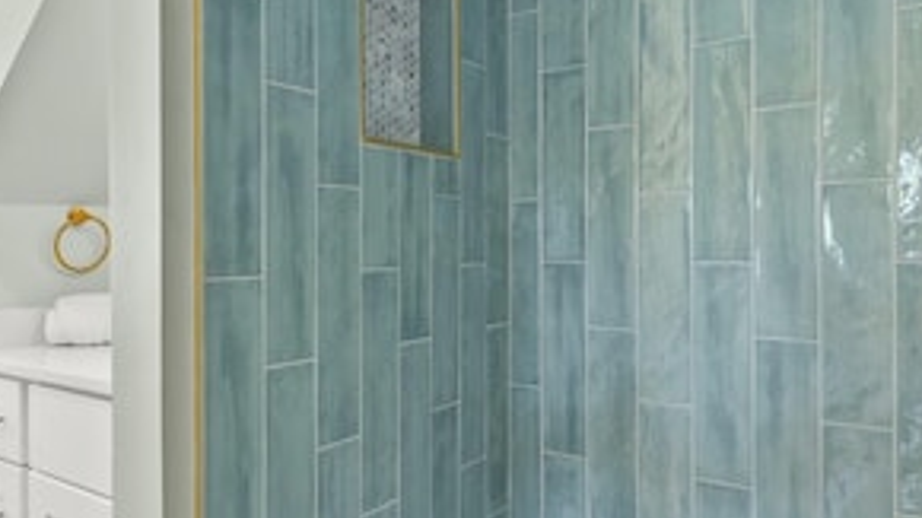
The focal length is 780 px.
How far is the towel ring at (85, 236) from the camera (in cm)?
230.1
